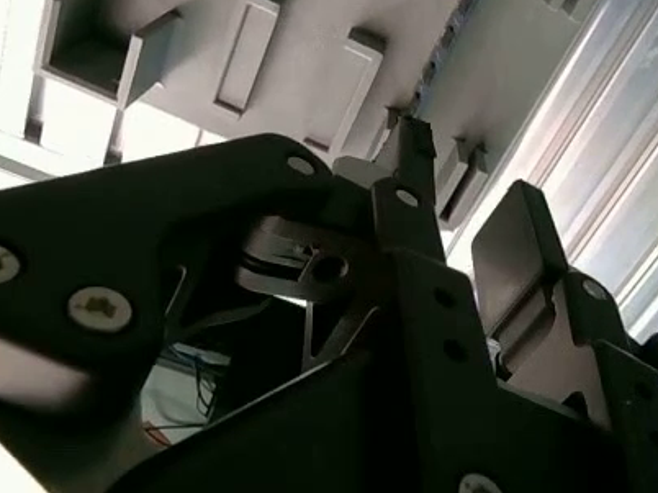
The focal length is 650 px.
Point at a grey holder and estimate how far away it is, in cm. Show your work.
Location: (87, 54)
Edge pixels: (45, 16), (164, 65)
Span in the image = √((164 − 45)² + (65 − 16)²) = 129 px
Physical span ≈ 5.1 cm
Distance from the camera = focal length × physical span ÷ span in the image = 650 × 5.1 ÷ 129 = 25.7 cm
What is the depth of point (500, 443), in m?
0.08
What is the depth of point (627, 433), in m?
0.09
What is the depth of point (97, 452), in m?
0.07
